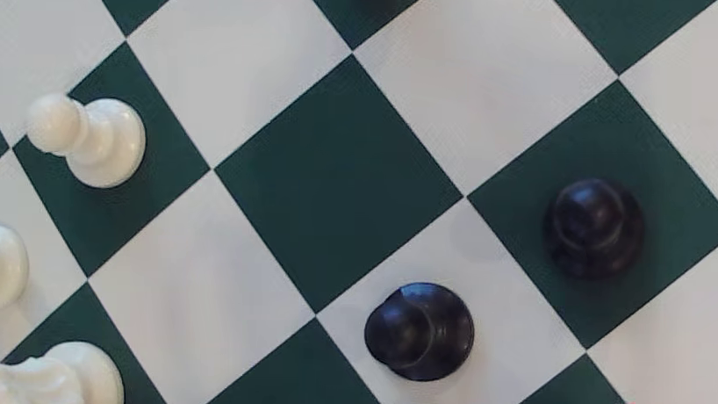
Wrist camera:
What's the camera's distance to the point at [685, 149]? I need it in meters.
0.196 m

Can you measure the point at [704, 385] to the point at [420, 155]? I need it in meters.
0.069 m

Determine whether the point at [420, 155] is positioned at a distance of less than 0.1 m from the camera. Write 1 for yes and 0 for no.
0

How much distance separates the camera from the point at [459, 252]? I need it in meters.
0.204 m

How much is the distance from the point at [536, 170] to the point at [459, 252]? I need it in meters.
0.021 m

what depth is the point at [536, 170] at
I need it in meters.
0.203 m

